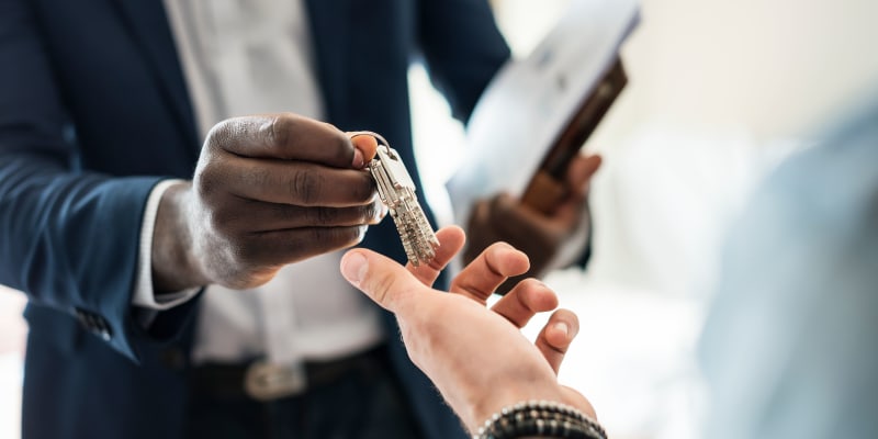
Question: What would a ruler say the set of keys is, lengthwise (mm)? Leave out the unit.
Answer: 62

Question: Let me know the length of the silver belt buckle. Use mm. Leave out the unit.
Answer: 44

